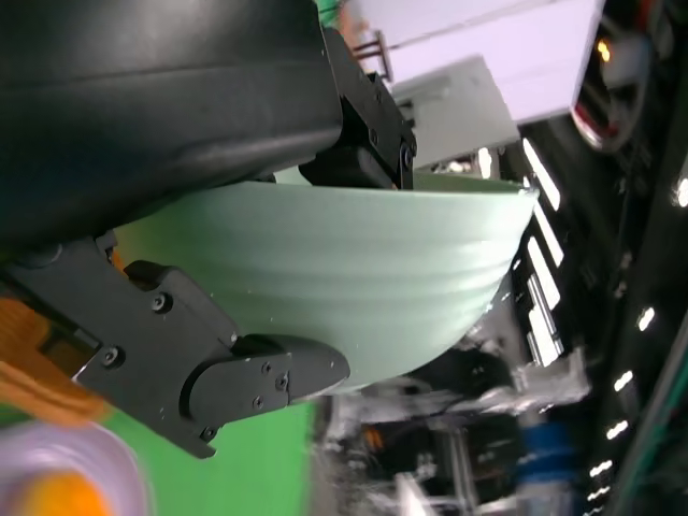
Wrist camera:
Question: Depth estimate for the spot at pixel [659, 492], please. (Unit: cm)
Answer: Roughly 438.1 centimetres.

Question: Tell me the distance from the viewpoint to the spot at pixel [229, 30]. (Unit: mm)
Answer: 85 millimetres.

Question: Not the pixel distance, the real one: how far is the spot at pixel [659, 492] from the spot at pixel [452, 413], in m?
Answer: The distance is about 3.618 metres.

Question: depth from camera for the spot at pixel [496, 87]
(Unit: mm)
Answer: Close to 1295 millimetres.

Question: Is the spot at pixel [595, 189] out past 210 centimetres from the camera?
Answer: yes

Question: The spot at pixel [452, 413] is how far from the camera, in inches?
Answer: 97.3 inches or so.

